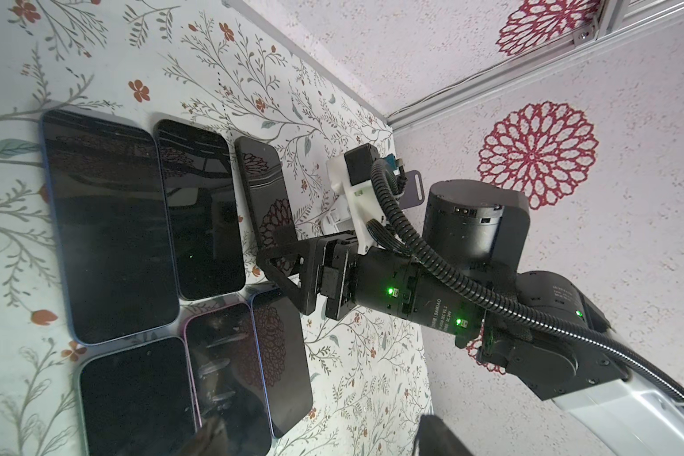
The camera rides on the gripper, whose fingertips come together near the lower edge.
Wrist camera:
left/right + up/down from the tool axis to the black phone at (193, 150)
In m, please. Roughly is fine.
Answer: left 0.12m, then up 0.05m
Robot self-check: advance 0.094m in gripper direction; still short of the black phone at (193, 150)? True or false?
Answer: true
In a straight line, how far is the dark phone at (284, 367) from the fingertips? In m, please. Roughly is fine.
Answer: 0.25m
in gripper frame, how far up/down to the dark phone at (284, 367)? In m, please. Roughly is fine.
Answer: down 0.16m
